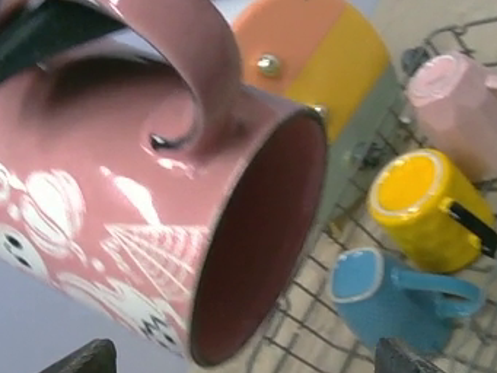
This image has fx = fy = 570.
**Question:** Which side edge, left or right, could the yellow mug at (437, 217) reach with the shorter sideways trip?
**Answer:** right

**Question:** If someone who confuses left with right were asked to point at the object on the left here, which would they point at, the half-hidden blue cup at (382, 297) or the pink cup at (467, 111)?
**Answer:** the pink cup

**Question:** Mirror the photo across its vertical centre line. From the half-hidden blue cup at (382, 297), which way is the pink cup at (467, 111) now, right or left?
**Answer:** left

